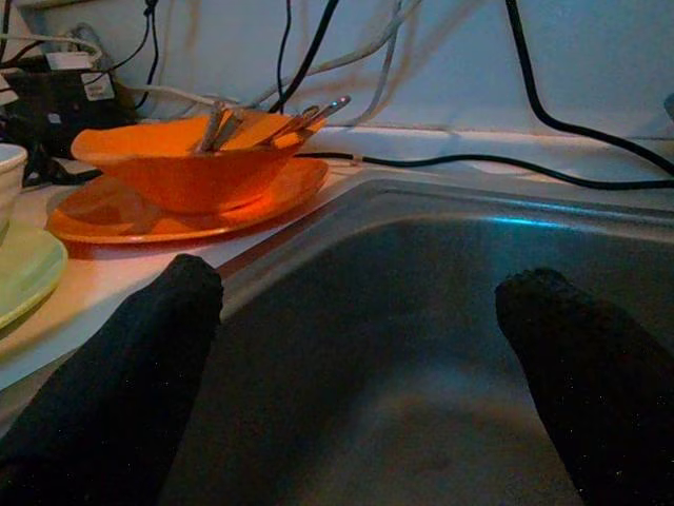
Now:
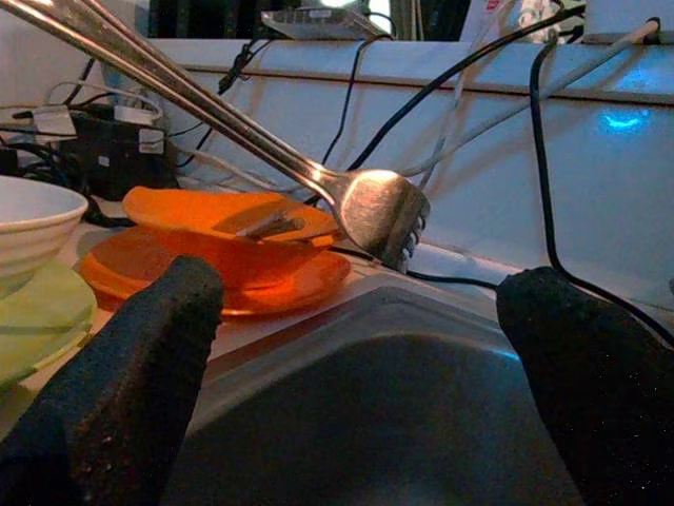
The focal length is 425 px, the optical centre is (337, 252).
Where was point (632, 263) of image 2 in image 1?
[623, 97]
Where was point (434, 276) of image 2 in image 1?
[419, 161]
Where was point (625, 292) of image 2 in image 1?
[620, 131]
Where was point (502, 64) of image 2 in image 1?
out of view
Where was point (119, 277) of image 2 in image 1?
[89, 224]
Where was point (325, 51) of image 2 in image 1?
out of view
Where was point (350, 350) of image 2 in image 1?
[339, 247]
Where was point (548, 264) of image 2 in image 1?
[534, 118]
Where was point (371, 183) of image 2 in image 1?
moved
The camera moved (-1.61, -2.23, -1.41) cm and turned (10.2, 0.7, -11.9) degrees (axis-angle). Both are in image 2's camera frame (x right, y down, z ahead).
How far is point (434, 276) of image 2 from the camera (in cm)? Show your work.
Match in image 1: (419, 161)
Lens distortion: small
Corrected for the turn = (419, 161) rotated by (-10.2, -0.7, 11.9) degrees = (421, 255)
Parallax in y = 255 - 276 = -21 px
Pixels from centre = 255 - 252 = 3 px
Depth = (focal length * move down - pixels from centre * move ahead) / parallax = (425 * (-2.23) - 3 * (-1.41)) / (-21) = (-947.75 - (-4.23)) / (-21) = -943.52 / (-21) = 44.9 cm
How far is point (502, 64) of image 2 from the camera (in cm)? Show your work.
Match in image 1: out of view, so can't triangulate
Estimated depth ~ 37.7 cm
